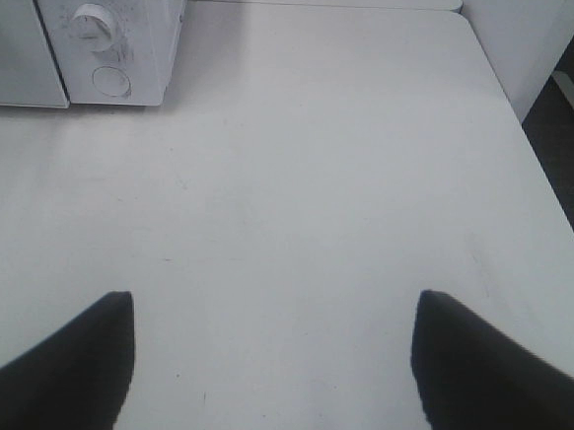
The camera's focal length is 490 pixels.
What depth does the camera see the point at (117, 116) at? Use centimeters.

Approximately 51.7 centimeters

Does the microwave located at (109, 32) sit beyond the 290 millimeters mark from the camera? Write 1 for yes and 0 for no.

1

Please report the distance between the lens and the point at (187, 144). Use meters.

Approximately 0.499 meters

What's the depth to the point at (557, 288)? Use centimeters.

Approximately 42.4 centimeters

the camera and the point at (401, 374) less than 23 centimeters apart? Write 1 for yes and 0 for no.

0

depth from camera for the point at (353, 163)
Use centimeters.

Approximately 49.9 centimeters

